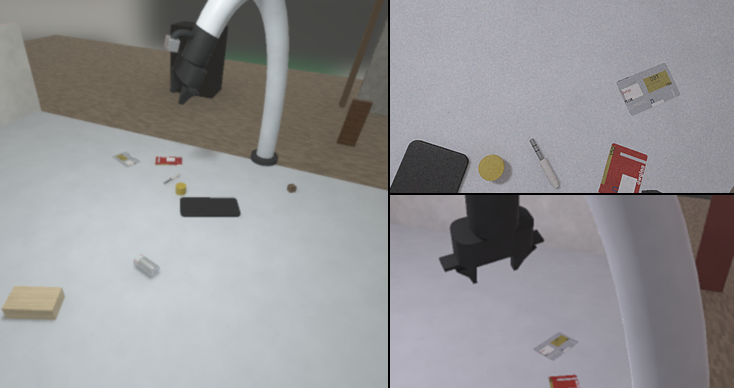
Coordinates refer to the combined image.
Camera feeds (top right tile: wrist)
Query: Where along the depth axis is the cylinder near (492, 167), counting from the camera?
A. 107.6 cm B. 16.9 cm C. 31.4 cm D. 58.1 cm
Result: C.
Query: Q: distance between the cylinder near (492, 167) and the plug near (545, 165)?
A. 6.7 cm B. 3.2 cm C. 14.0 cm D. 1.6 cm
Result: A.
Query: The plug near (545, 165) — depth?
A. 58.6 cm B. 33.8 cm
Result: B.
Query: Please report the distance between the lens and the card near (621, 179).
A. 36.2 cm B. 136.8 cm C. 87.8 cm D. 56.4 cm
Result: A.
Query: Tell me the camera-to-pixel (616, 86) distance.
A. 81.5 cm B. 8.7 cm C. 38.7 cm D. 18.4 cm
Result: C.
